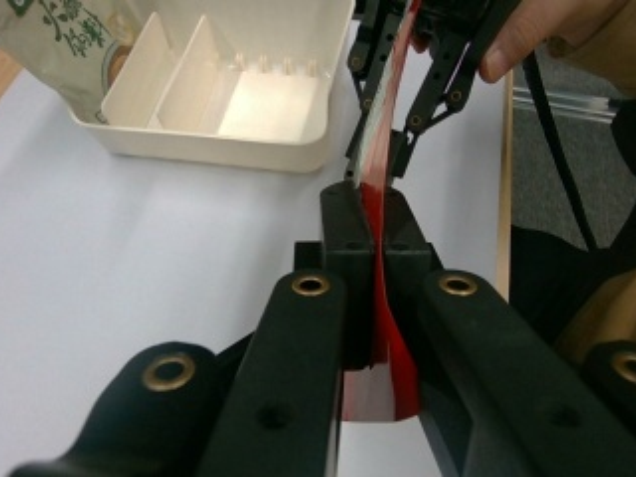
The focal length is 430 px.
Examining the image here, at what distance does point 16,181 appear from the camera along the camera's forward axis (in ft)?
1.32

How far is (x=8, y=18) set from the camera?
0.992ft

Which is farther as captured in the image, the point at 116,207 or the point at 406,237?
the point at 116,207

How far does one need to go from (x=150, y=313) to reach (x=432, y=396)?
304 millimetres

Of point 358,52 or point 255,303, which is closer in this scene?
point 358,52

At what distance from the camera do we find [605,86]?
126.6cm

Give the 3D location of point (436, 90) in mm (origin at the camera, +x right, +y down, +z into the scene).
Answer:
(59, -74, 214)

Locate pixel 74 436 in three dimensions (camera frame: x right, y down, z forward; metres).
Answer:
(-0.167, 0.136, 0.299)

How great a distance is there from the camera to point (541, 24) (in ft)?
0.68

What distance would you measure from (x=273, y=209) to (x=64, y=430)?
0.727ft

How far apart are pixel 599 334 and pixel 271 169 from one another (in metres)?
0.30

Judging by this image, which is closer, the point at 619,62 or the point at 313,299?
the point at 313,299

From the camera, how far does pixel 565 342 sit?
1.237ft

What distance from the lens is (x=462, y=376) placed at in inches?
2.43

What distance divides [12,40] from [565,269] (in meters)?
0.51

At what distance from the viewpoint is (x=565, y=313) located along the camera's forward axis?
1.310 feet

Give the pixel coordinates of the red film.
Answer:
(386, 328)

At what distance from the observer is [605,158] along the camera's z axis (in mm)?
1150
